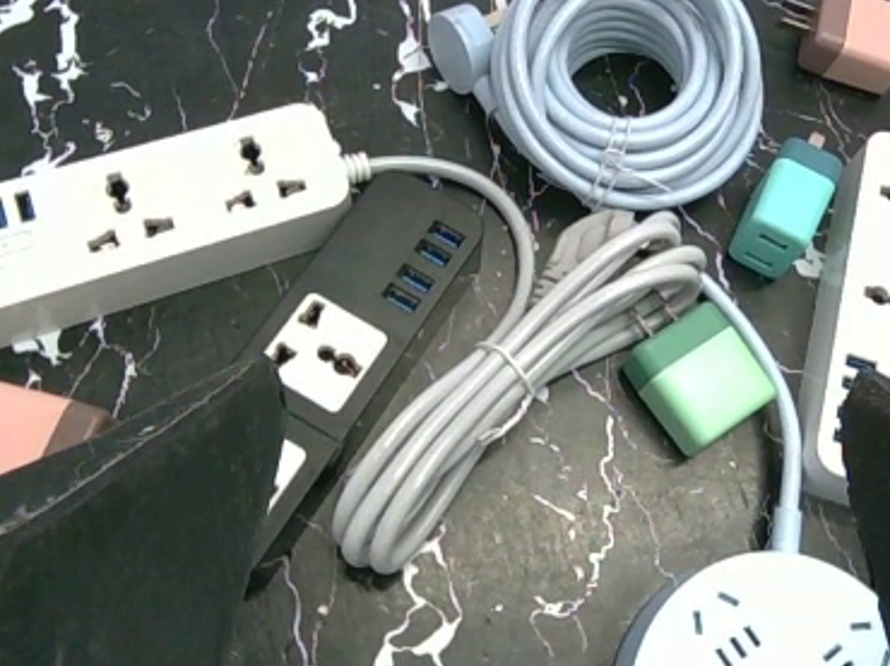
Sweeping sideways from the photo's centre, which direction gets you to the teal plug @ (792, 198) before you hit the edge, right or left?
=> right
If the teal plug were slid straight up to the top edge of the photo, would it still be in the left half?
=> no
